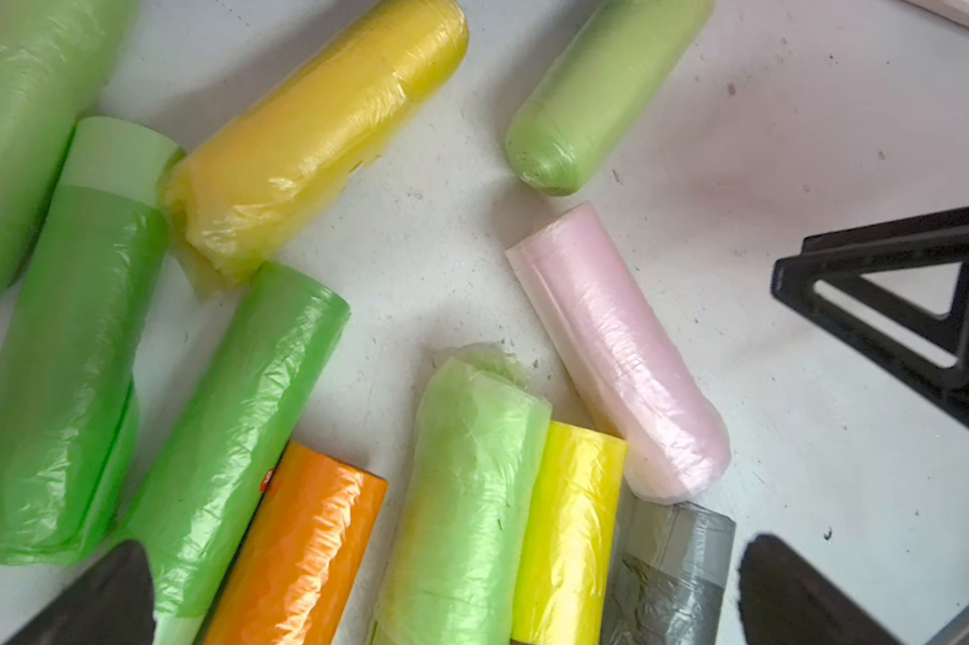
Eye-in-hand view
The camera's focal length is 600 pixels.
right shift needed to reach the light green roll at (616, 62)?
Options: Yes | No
Yes
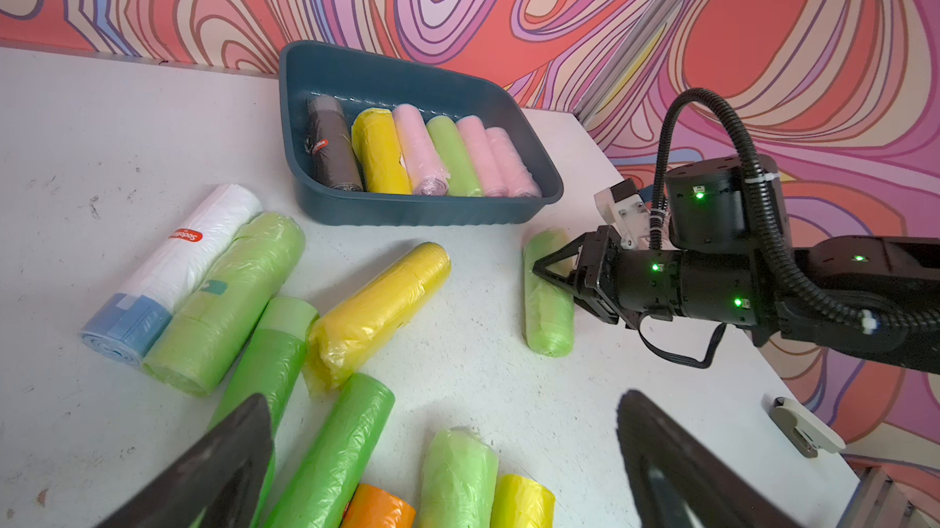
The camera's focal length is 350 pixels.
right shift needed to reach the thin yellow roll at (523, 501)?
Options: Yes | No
Yes
